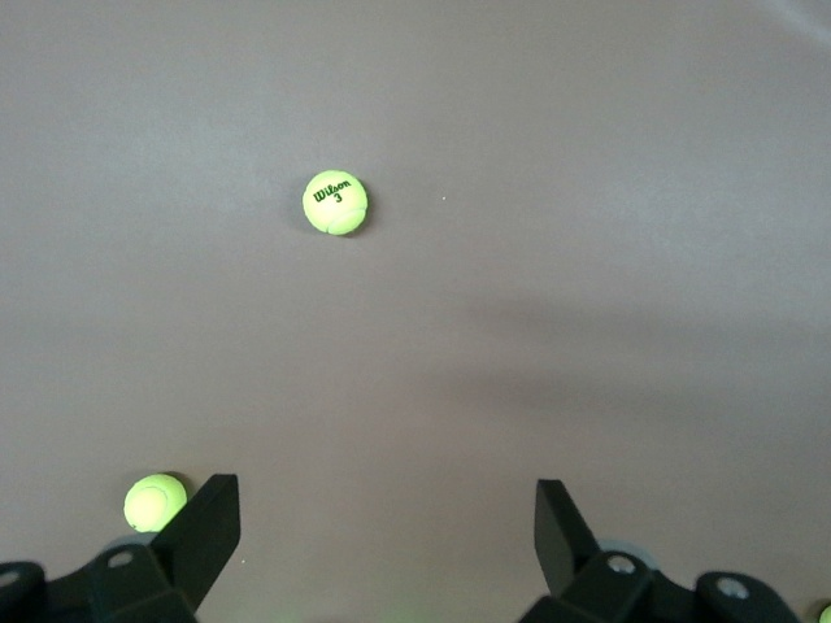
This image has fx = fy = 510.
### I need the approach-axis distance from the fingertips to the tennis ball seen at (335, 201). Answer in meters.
0.372 meters along the approach axis.

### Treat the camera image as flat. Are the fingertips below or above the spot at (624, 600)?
The fingertips appear above the spot at (624, 600) in the camera image.

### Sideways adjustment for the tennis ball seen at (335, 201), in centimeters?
Around 7.7 centimeters left.

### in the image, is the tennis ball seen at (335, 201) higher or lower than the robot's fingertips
In the image, the tennis ball seen at (335, 201) appears higher than the robot's fingertips.

